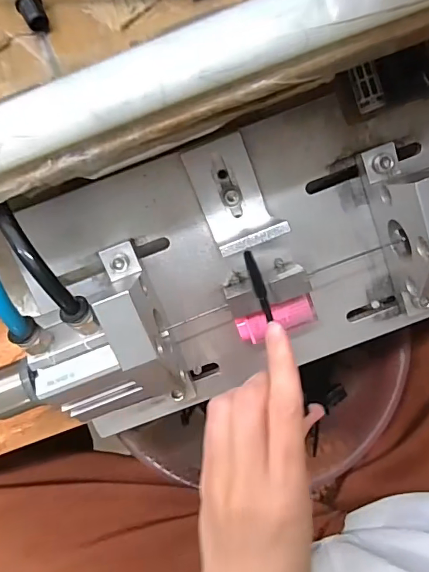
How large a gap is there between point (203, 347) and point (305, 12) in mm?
197

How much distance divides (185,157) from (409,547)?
0.353 metres

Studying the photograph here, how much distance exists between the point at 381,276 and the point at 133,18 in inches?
8.07

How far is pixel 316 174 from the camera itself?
0.271m

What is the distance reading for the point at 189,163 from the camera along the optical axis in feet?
0.861

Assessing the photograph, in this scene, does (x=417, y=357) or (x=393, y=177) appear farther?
(x=417, y=357)

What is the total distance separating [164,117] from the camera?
18.8cm

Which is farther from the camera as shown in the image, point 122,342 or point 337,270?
point 337,270

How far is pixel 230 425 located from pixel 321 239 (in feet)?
0.434

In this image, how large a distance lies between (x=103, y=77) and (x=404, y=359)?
16.57 inches

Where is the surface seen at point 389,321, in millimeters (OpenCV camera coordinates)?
(118, 24, 292)

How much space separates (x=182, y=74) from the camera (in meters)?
0.176

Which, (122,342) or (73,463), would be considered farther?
(73,463)

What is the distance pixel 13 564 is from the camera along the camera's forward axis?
1.277 ft

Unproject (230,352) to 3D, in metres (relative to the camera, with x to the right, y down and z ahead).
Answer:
(0.011, 0.045, 0.296)

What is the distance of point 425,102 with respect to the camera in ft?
0.864

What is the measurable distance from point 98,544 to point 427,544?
0.931ft

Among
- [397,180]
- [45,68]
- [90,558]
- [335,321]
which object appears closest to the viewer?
[45,68]

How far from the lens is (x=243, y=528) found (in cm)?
20.4

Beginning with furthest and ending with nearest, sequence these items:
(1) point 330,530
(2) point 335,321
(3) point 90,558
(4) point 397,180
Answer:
(3) point 90,558 > (1) point 330,530 > (2) point 335,321 > (4) point 397,180

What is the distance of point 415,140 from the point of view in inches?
10.64

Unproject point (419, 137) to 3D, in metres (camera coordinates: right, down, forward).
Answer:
(0.127, -0.092, 0.270)

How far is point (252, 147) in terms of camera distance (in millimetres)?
266
